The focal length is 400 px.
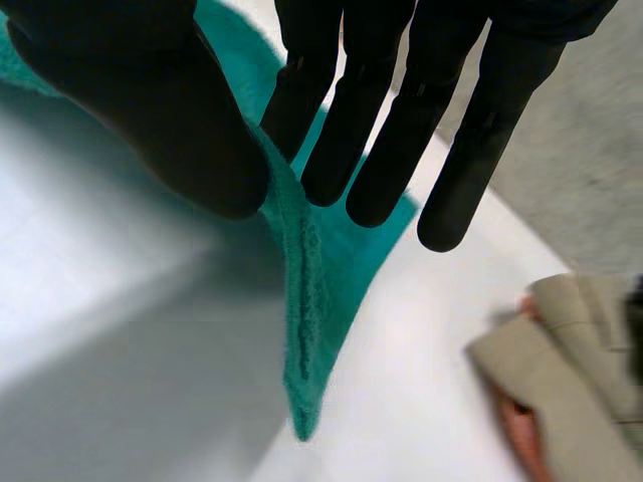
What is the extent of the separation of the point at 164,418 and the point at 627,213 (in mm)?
607

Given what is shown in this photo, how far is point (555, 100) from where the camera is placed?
0.54 meters

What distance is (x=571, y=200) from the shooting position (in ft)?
1.83

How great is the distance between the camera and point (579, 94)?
1.707 feet

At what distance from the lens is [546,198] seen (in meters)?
0.57

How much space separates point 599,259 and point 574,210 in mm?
79

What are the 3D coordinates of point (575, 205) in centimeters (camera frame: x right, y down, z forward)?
(36.5, -4.6, 55.6)

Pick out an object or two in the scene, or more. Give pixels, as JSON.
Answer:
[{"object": "beige garment", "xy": [563, 363]}]

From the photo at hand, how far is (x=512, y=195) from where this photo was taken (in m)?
0.60

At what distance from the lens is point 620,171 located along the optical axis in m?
0.52

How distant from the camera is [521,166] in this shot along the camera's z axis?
1.910 feet

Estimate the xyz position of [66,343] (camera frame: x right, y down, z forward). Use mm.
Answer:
(-101, 43, 158)

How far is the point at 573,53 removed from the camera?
0.51 m
